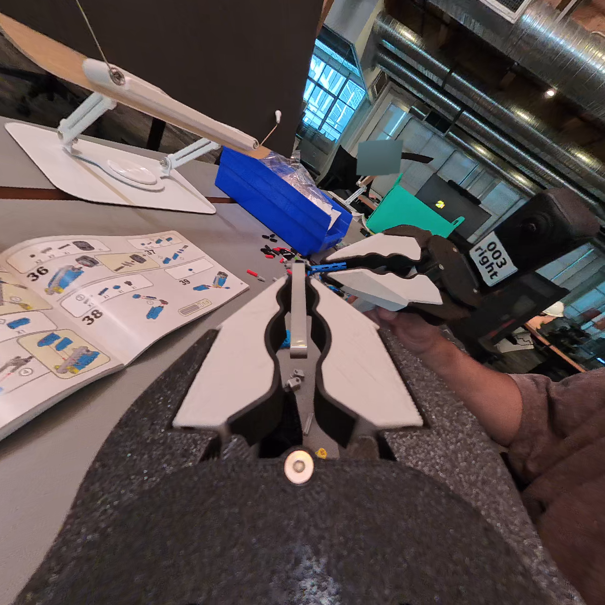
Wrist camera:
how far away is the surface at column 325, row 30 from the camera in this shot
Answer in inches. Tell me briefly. Roughly 176.0 in from the viewpoint.
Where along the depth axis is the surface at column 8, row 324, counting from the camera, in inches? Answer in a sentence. It's 5.9 in away.
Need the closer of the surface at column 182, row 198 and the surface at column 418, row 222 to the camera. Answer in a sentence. It looks like the surface at column 182, row 198 is nearer.
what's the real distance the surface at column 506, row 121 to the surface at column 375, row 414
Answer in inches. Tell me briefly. Roughly 228.5 in in a straight line.
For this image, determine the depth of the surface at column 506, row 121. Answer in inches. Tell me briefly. 156.6 in or so.
